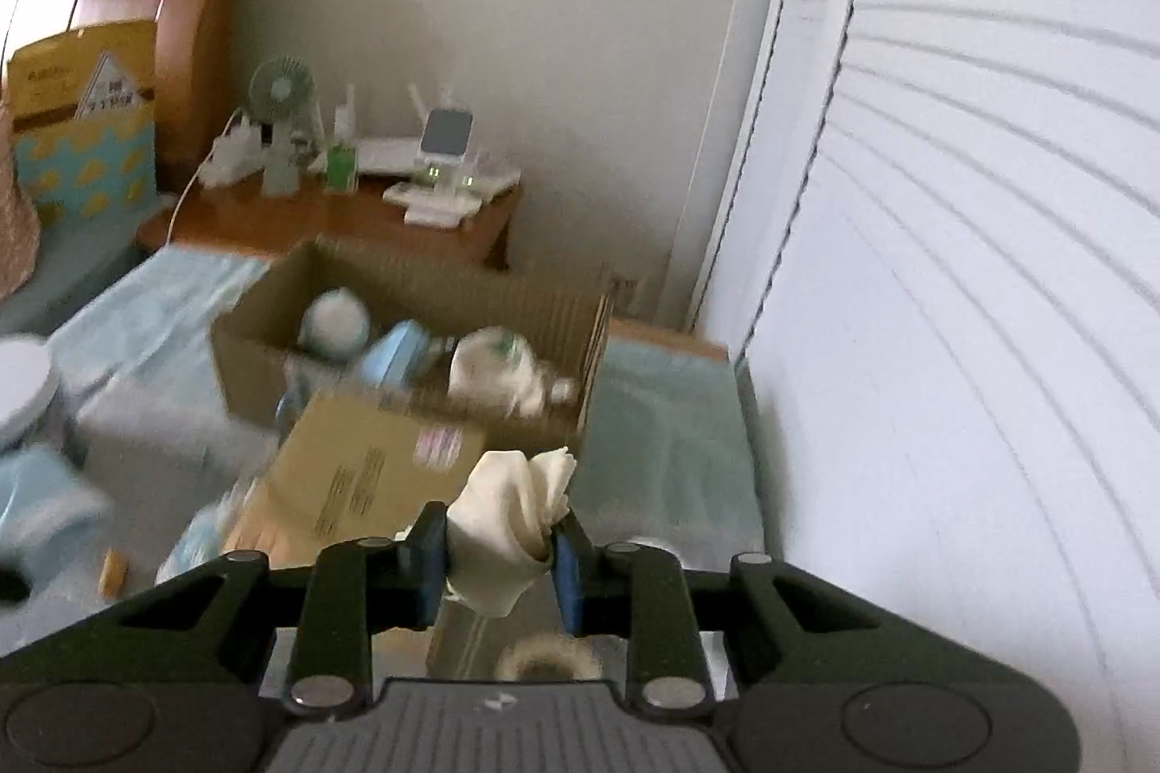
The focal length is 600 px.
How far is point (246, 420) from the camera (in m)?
0.36
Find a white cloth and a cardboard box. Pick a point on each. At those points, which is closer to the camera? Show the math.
White cloth: pixel (509, 505), depth ≈ 12.5 cm
Cardboard box: pixel (82, 94), depth ≈ 63.9 cm
Comparison: 12.5 < 63.9
Closer to the camera: white cloth
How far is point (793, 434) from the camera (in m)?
0.37
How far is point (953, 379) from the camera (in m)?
0.20
